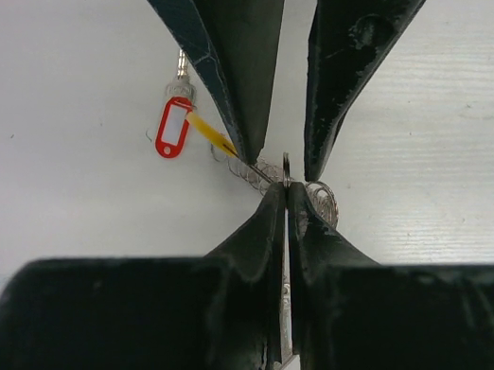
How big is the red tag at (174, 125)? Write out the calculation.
Real size ≈ 4.9 cm
Edges: (165, 157), (182, 97)
Size in pixels = √((182 - 165)² + (157 - 97)²) = 62 px
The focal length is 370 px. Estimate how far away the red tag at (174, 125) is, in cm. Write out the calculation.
Distance = focal length × real size / size in pixels = 370 × 4.9 / 62 = 29.2 cm
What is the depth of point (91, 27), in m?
0.295
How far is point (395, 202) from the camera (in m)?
0.268
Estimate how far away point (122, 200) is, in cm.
29.1
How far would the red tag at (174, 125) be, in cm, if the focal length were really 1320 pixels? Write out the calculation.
Distance = focal length × real size / size in pixels = 1320 × 4.9 / 62 = 104.3 cm
